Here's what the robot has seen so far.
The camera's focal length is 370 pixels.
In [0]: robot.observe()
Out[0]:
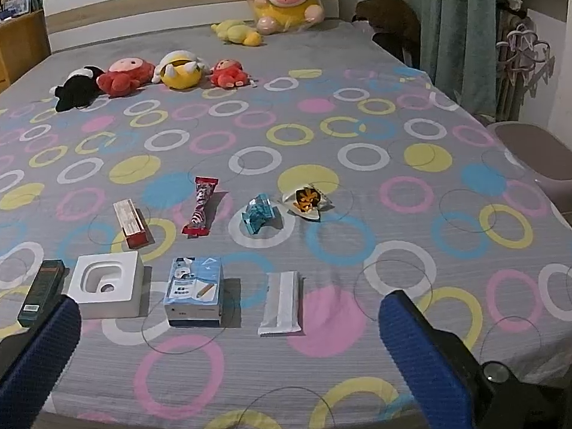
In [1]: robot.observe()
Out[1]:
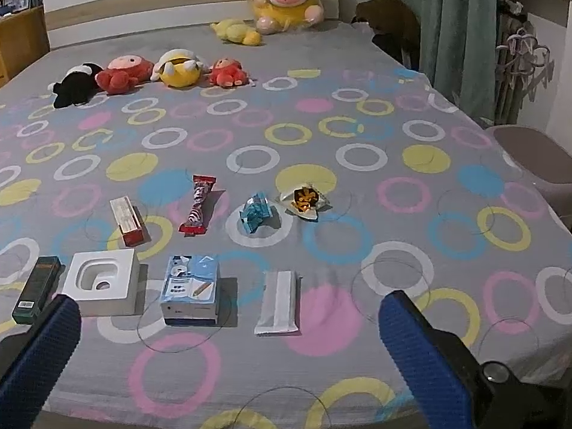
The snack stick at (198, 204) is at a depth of 57.8 centimetres.
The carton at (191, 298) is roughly 6.4 centimetres across.
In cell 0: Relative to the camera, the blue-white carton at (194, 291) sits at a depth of 41.3 centimetres.
